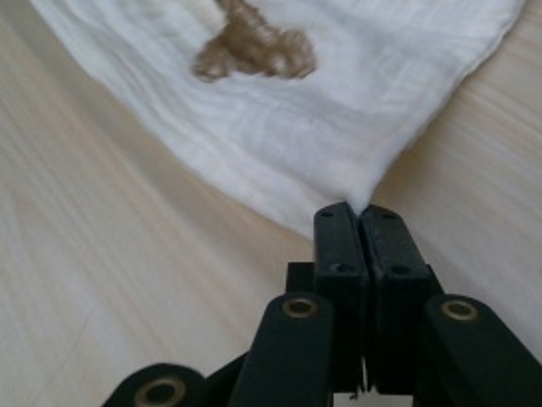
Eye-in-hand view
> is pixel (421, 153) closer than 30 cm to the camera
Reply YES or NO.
YES.
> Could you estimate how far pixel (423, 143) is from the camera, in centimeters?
Approximately 15.3 cm.
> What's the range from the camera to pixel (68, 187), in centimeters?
It's about 17.9 cm away.
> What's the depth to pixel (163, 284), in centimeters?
Around 15.0 cm.
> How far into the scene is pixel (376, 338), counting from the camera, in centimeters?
7.3 cm, roughly.
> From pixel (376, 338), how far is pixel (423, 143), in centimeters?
My estimate is 9.9 cm.
